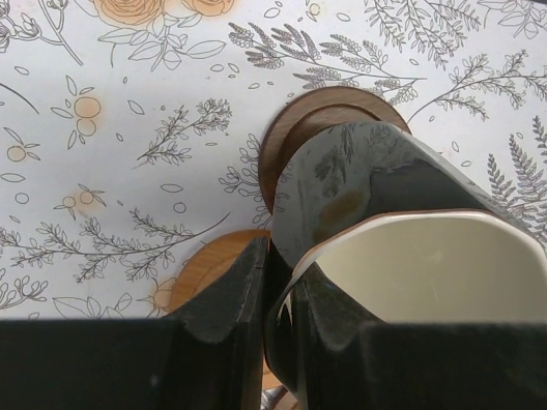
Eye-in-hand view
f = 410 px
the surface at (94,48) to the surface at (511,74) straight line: 23.4 cm.
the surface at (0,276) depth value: 21.1 cm.
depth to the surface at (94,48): 20.8 cm.
